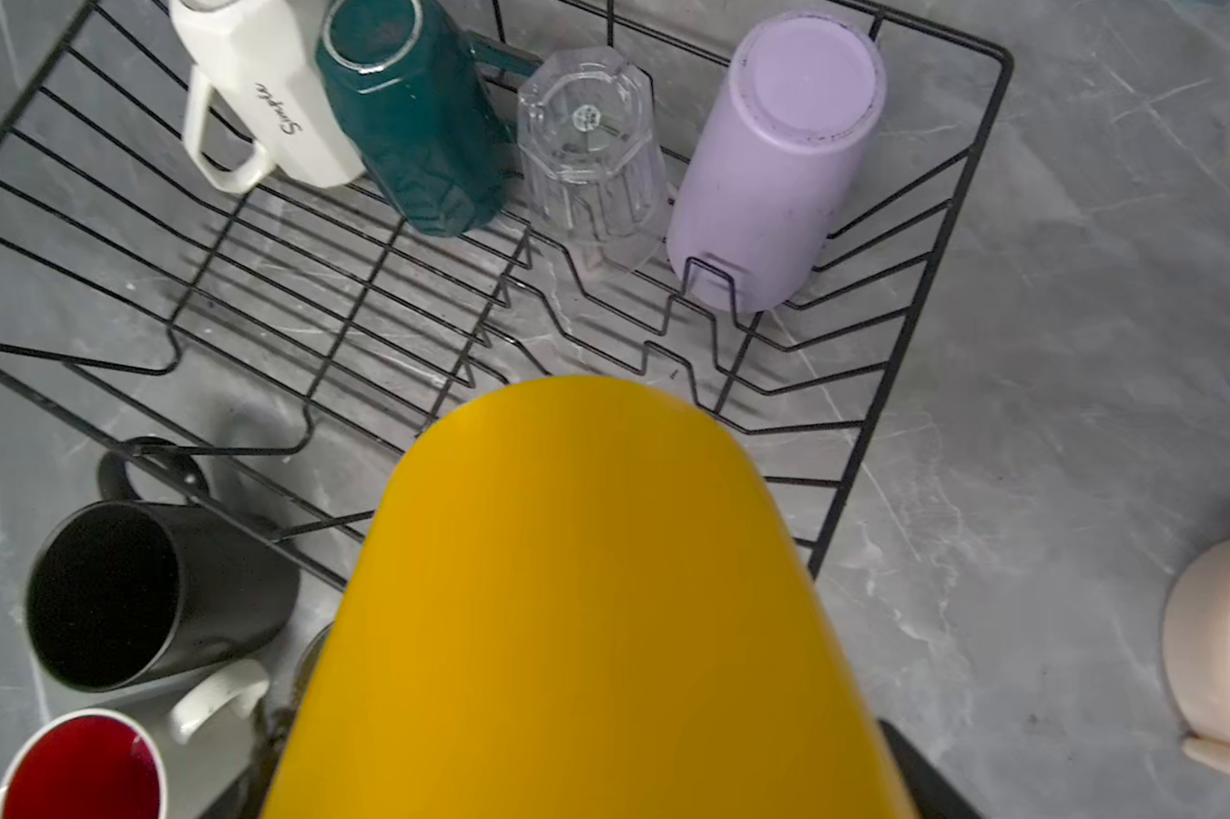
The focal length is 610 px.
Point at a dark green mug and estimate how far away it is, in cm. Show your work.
Position in the image: (422, 126)
Endpoints: (371, 174), (463, 32)
Size in pixels = √((463 − 371)² + (174 − 32)²) = 169 px
Actual size ≈ 7.9 cm
Depth = focal length × actual size ÷ size in pixels = 610 × 7.9 ÷ 169 = 28.5 cm
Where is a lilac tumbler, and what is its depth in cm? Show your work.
Position in the image: (805, 85)
Endpoints: (702, 133), (845, 191)
Size in pixels = √((845 − 702)² + (191 − 133)²) = 154 px
Actual size ≈ 6.2 cm
Depth = focal length × actual size ÷ size in pixels = 610 × 6.2 ÷ 154 = 24.6 cm
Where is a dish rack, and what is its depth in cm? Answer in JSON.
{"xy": [259, 327], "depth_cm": 40.8}
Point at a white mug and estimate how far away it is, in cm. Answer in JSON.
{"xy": [246, 20], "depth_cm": 29.1}
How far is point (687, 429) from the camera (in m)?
0.093
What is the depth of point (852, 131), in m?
0.228
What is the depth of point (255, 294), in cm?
41.3
